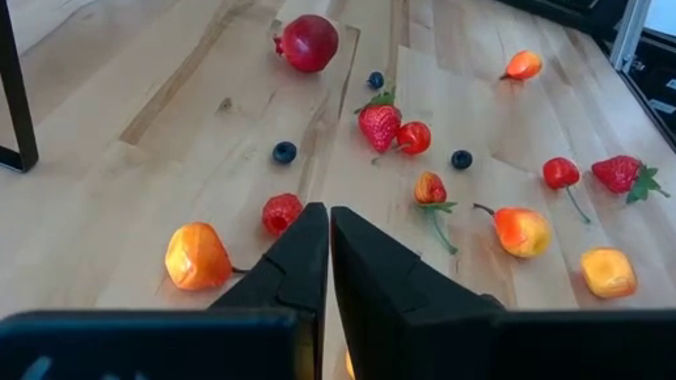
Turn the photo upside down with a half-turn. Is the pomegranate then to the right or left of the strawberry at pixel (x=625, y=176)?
right
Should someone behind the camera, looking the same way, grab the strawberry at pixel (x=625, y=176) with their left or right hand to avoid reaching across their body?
right
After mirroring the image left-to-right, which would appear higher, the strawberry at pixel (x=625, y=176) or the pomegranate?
the pomegranate
